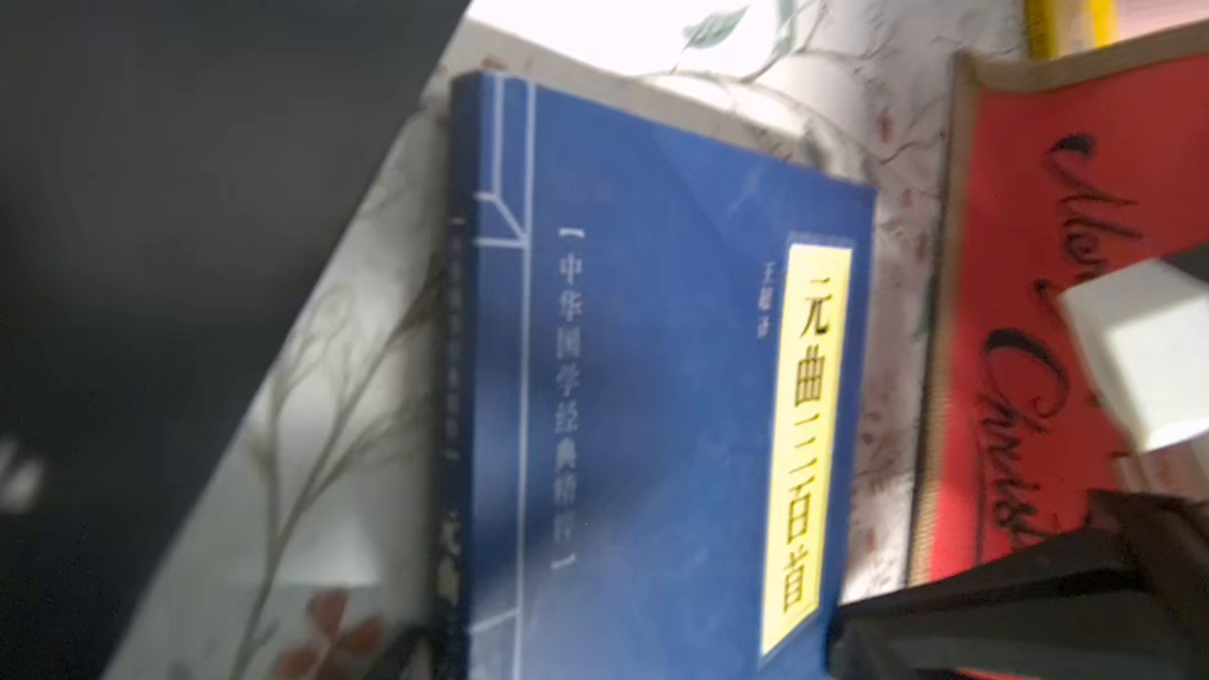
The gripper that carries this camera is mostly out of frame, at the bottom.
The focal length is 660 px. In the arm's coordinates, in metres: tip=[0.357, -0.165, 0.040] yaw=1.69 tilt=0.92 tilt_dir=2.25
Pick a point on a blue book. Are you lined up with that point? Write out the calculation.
Blue book: pixel (655, 261)
Going straight down, the gripper lands at: (587, 633)
Offset right in the image ≈ 0.015 m
Offset up in the image ≈ 0.055 m
Image right, in the arm's axes = (cos(yaw), sin(yaw)) = (cos(1.69), sin(1.69)) = (-0.119, 0.993)
Image up, in the arm's axes = (-sin(yaw), cos(yaw)) = (-0.993, -0.119)
Move = offset right × image right + offset up × image up = 0.015 × (-0.119, 0.993) + 0.055 × (-0.993, -0.119) = (-0.056, 0.008) m
New position = tip + move = (0.357, -0.165) + (-0.056, 0.008) = (0.301, -0.157) m
Length of the move = √((-0.056)² + 0.008²) = 0.057 m
Lined up (within 0.02 m)? 0.057 ≥ 0.02, so no
